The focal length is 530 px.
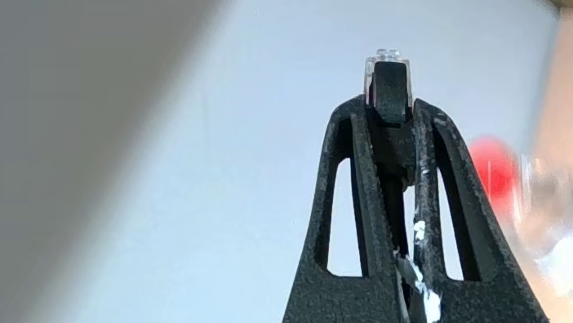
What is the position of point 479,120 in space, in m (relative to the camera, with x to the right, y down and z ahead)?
(0.219, -0.046, 0.578)

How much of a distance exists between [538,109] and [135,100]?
460 mm

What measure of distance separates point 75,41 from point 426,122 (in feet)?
1.212

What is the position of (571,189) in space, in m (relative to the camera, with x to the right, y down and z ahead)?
(0.174, 0.017, 0.306)

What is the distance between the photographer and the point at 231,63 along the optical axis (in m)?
0.466

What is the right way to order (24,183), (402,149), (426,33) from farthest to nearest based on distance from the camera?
(426,33) → (24,183) → (402,149)

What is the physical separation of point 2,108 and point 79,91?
0.052 m

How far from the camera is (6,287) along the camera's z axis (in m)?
0.379

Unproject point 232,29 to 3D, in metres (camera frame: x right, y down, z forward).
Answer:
(-0.046, -0.116, 0.471)

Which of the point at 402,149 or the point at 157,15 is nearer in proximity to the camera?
the point at 402,149

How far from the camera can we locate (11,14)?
0.401 meters

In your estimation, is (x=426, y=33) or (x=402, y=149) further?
(x=426, y=33)

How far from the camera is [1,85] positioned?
1.291ft

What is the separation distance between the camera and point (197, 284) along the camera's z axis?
430 millimetres

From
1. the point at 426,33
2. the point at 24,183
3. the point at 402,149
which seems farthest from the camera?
the point at 426,33

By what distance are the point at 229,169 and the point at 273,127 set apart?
55 mm

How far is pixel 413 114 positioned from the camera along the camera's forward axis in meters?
0.113

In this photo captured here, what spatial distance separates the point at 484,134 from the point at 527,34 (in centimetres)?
16.3

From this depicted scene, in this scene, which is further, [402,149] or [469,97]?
[469,97]

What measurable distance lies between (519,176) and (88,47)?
0.327 metres

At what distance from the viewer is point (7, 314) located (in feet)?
1.239

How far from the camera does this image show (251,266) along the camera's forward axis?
450 millimetres

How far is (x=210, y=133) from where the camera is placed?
451mm
